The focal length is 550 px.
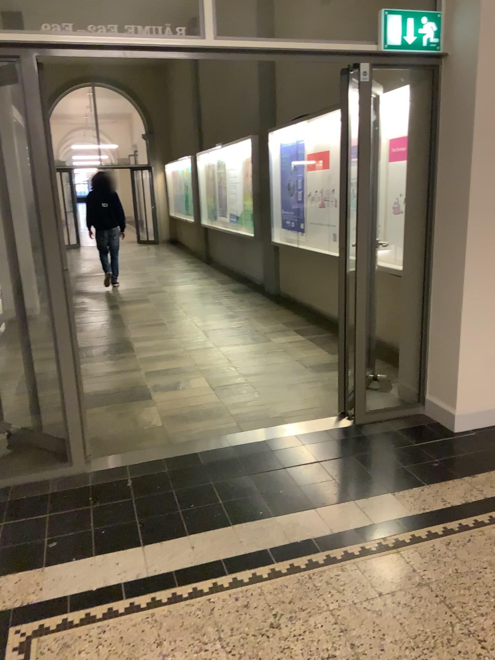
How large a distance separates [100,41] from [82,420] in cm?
228

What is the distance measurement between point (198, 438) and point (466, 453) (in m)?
1.54

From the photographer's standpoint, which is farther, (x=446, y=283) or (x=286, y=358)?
(x=286, y=358)

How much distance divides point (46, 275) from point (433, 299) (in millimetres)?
2238

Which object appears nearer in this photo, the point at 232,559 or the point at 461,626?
the point at 461,626

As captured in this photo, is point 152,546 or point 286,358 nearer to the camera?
point 152,546

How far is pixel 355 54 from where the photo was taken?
2.95 meters

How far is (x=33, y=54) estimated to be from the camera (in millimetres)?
2539

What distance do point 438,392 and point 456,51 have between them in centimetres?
194

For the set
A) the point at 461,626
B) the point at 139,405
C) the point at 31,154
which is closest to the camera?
the point at 461,626

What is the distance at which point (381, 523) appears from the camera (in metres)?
2.44

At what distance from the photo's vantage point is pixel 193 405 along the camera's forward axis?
3875 millimetres

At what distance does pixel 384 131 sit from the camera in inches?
140

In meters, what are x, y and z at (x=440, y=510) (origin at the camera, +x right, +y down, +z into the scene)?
(0.89, 0.86, 2.51)

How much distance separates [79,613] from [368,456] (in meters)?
1.69

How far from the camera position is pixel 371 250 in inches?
126

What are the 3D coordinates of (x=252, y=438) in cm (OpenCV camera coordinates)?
(4, 70, 333)

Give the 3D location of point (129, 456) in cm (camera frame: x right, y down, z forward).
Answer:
(-67, 77, 314)

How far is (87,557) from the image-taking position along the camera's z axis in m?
2.29

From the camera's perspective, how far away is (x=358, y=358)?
3.39 meters

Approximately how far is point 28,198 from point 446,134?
228 cm

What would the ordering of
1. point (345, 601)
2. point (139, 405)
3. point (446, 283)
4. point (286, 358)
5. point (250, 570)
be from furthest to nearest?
point (286, 358), point (139, 405), point (446, 283), point (250, 570), point (345, 601)

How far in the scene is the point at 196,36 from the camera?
2658 mm
